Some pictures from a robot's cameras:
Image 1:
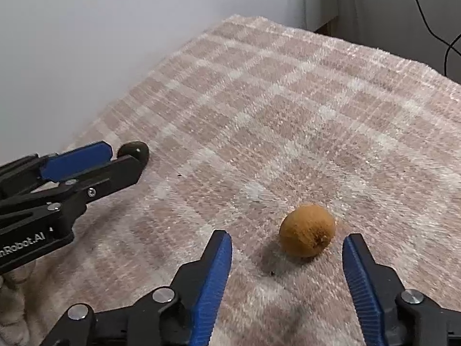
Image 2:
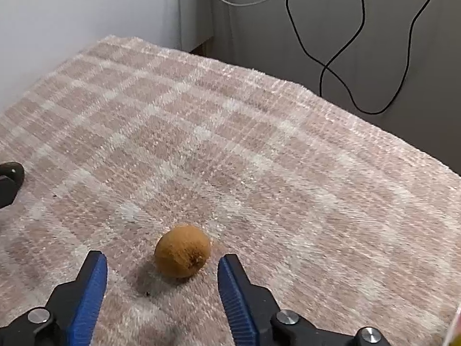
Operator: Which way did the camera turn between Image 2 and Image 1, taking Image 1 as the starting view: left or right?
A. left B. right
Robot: B.
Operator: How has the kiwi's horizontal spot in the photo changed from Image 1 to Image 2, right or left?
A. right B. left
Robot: B.
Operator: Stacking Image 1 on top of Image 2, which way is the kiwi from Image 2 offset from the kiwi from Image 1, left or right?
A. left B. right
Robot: A.
